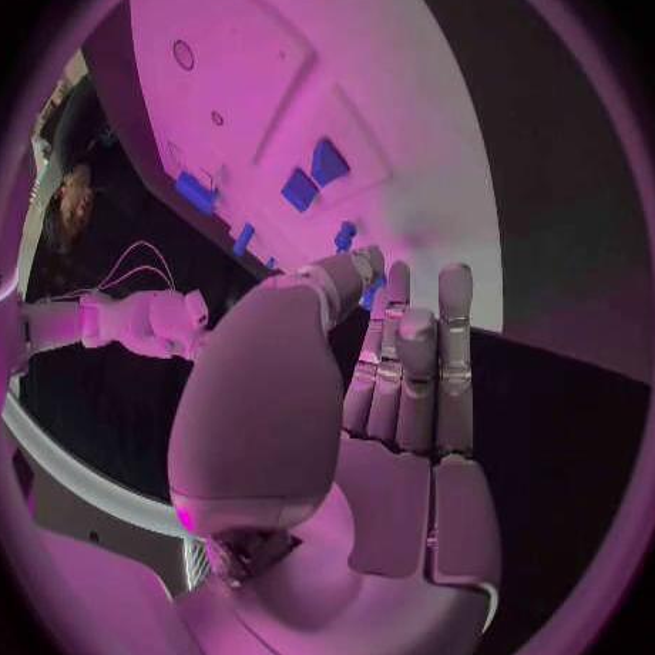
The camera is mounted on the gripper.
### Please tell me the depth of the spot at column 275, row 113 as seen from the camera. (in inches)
Roughly 3.3 in.

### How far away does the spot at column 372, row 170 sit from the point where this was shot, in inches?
Approximately 3.7 in.

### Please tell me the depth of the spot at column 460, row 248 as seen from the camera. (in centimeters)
Estimated at 11.1 cm.

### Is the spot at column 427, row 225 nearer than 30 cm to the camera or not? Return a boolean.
true

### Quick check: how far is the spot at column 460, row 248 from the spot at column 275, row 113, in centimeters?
I get 13.9 cm.

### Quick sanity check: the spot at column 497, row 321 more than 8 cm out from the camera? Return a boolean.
true

